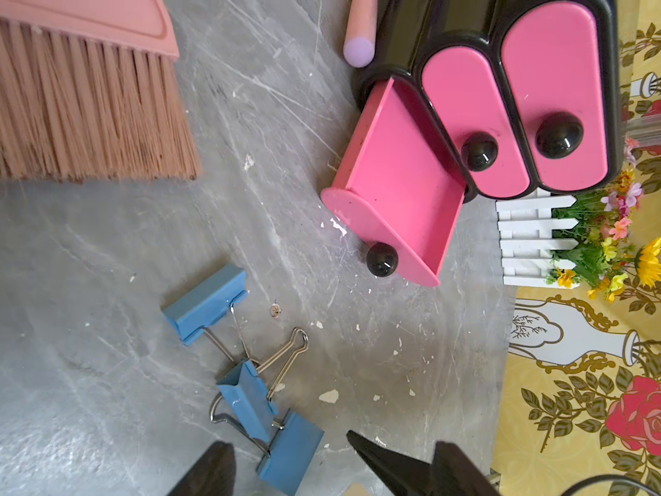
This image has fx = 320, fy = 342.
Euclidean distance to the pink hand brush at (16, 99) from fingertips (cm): 18
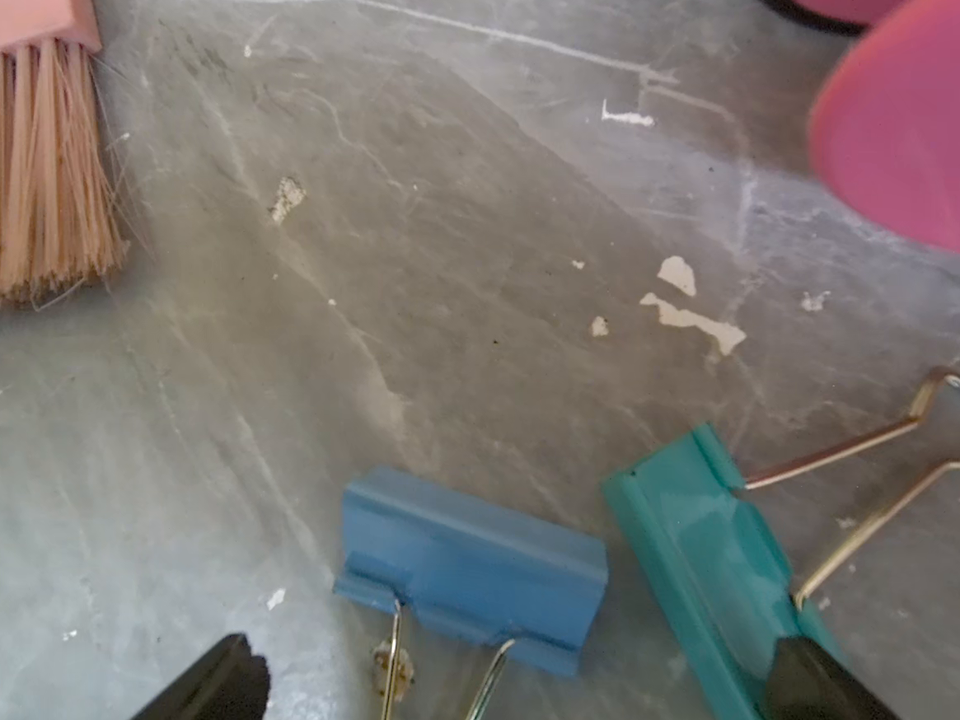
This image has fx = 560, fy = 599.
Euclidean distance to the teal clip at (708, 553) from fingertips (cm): 4
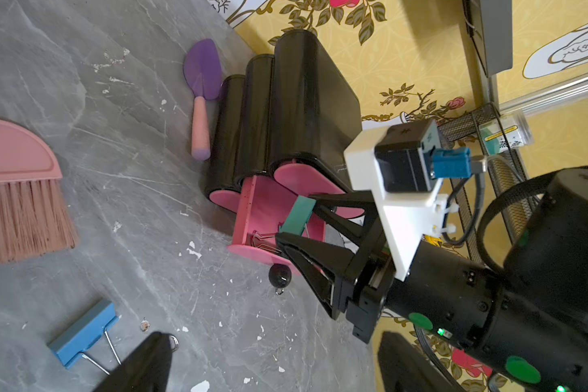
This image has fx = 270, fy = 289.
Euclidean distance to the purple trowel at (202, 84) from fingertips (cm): 41
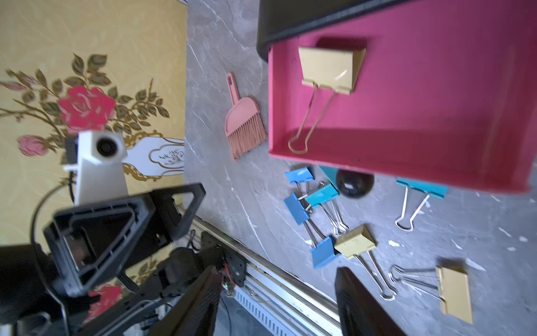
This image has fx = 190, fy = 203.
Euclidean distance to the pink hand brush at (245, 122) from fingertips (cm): 38
